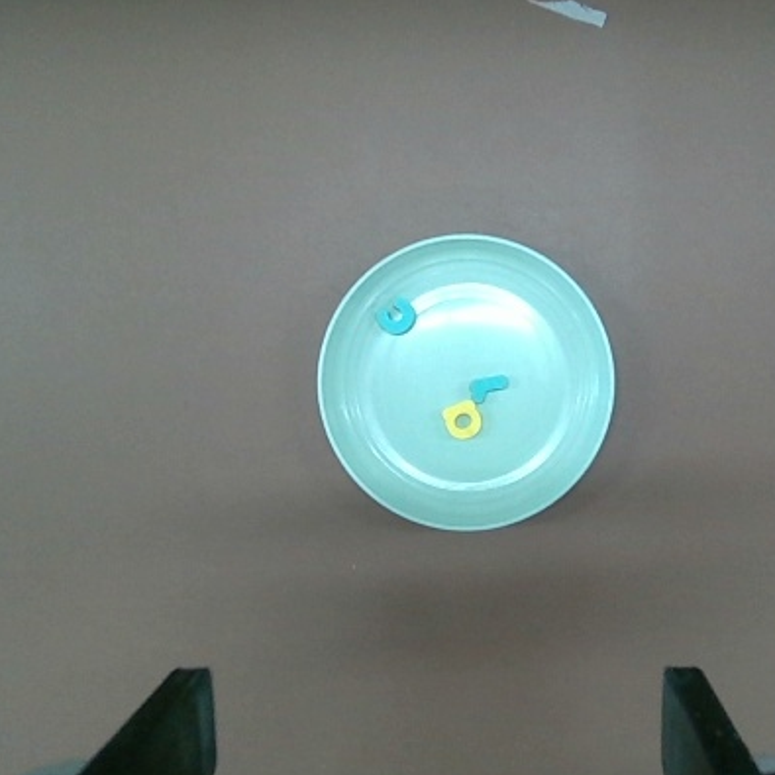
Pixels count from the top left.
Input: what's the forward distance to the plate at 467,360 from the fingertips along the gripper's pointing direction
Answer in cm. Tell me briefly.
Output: The plate at 467,360: 36.8 centimeters.
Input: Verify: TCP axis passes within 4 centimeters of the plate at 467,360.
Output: No
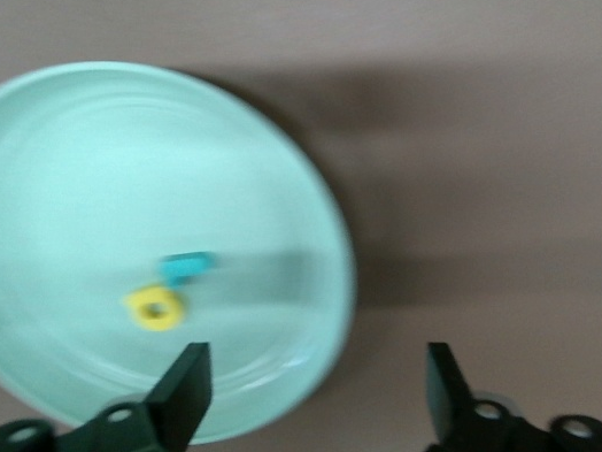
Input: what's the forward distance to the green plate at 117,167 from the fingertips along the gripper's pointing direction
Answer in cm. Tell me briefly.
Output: The green plate at 117,167: 4.8 centimeters.
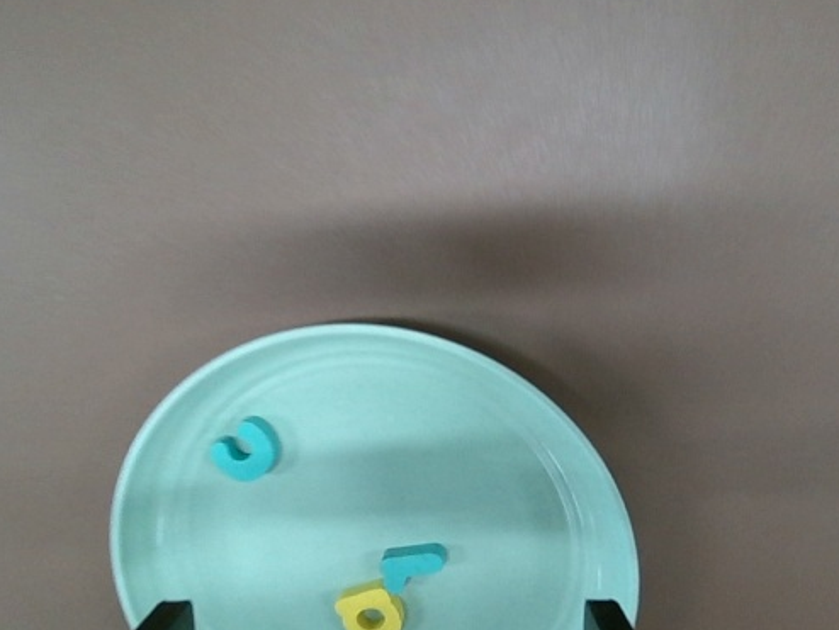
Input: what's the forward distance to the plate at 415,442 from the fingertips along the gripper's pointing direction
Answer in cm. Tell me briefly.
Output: The plate at 415,442: 8.4 centimeters.
